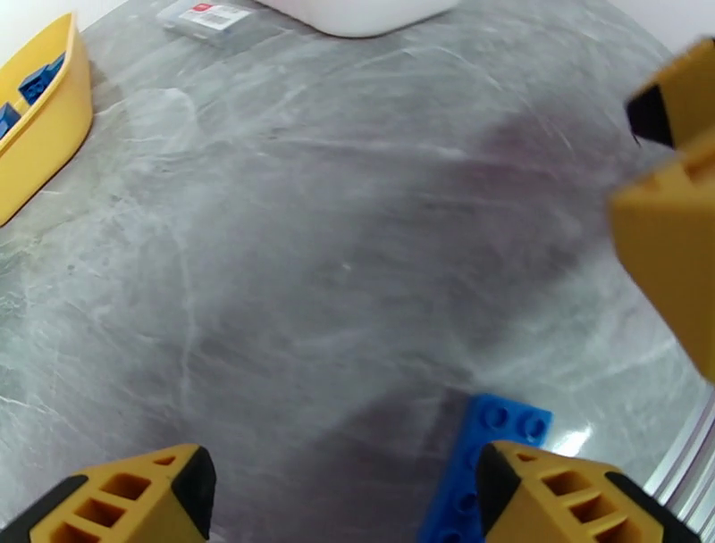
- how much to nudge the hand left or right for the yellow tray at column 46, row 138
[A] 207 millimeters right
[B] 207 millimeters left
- B
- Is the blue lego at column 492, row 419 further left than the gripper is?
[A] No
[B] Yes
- A
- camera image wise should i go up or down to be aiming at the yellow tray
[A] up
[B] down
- A
